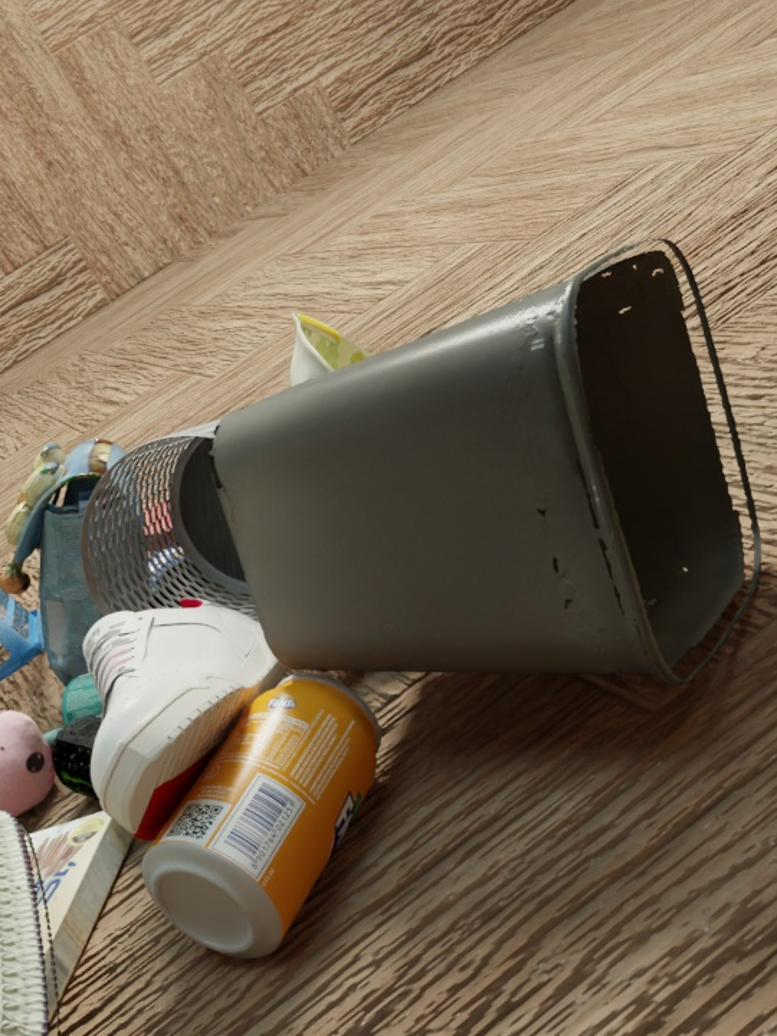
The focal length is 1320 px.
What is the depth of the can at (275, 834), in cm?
68.8
